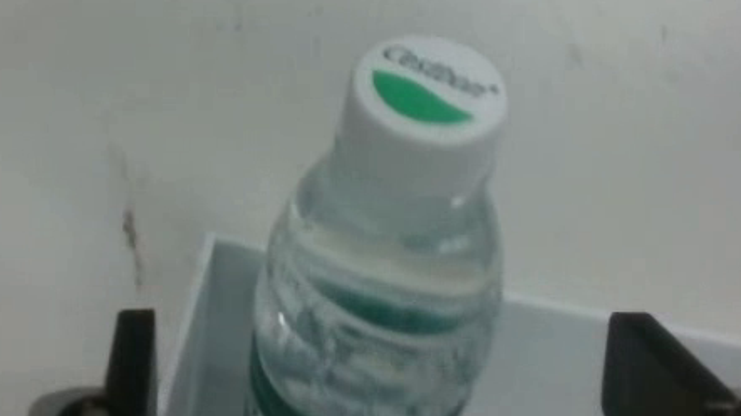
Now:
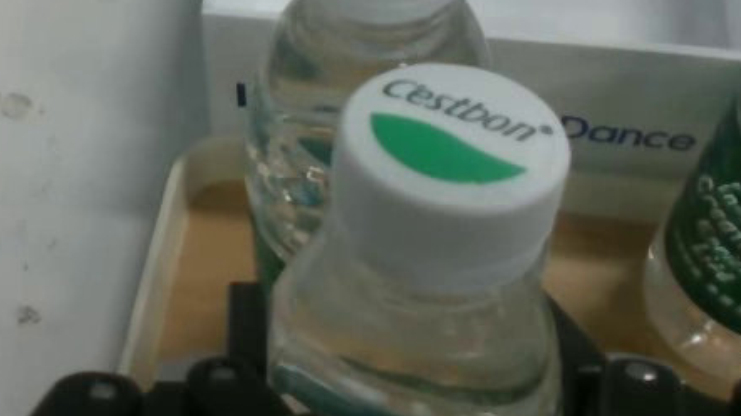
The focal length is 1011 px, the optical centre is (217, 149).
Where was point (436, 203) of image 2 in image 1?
moved
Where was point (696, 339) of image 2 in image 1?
out of view
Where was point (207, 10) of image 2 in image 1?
out of view
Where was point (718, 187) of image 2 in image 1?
out of view
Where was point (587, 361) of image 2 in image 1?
on the gripper
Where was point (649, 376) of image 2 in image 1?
on the gripper
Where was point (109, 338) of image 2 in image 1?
out of view
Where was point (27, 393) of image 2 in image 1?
out of view
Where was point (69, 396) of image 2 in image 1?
on the gripper
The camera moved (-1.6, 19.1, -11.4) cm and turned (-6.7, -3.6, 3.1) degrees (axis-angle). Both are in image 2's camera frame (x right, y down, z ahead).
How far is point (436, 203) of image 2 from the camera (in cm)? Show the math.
Match in image 1: it moved, so can't triangulate
Depth ≈ 13.1 cm
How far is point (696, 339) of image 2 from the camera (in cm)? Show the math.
Match in image 1: out of view, so can't triangulate
Depth ≈ 29.4 cm
